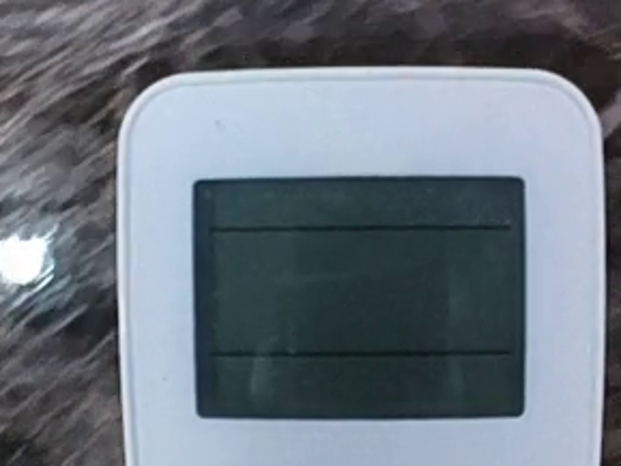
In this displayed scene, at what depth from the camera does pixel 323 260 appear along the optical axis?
8.1 centimetres

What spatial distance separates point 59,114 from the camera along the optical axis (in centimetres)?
10.5

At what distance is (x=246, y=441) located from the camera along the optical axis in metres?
0.081

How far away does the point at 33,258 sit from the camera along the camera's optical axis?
10.6 cm

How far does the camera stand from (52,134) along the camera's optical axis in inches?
4.16

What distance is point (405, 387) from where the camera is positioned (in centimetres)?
7.9

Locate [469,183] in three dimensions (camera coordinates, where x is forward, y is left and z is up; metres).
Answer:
(0.079, -0.017, 0.006)

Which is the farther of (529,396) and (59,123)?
(59,123)

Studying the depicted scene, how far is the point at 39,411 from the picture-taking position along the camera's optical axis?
0.107 meters

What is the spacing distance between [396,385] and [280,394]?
1.3 cm

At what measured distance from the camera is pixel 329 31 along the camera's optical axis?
0.099 meters

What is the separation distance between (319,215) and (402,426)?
2.5cm

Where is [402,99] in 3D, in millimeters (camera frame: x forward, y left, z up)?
(80, -10, 15)

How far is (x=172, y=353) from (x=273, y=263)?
0.051 feet

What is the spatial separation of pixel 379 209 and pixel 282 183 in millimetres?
11

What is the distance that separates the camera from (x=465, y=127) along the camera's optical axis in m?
0.080

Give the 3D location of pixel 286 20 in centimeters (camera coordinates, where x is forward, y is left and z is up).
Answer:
(10.0, 0.3, 3.0)

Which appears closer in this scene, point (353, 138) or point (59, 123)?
point (353, 138)
